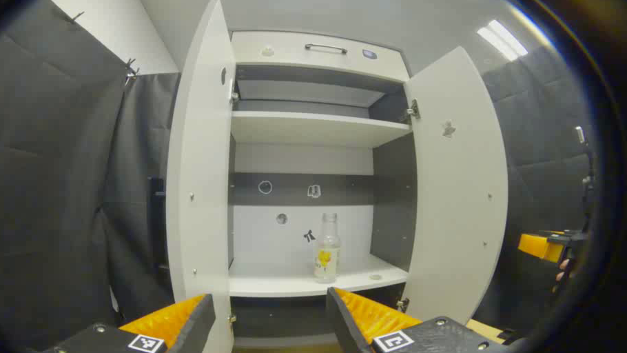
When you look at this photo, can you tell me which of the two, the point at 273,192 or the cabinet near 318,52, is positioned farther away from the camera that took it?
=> The point at 273,192.
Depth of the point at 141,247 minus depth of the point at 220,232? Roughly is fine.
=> 41 centimetres.
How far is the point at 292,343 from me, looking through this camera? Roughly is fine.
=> Around 43 centimetres.
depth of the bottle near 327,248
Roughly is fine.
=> 52 centimetres.
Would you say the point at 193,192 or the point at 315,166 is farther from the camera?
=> the point at 315,166
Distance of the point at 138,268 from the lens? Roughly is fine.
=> Somewhere near 74 centimetres.
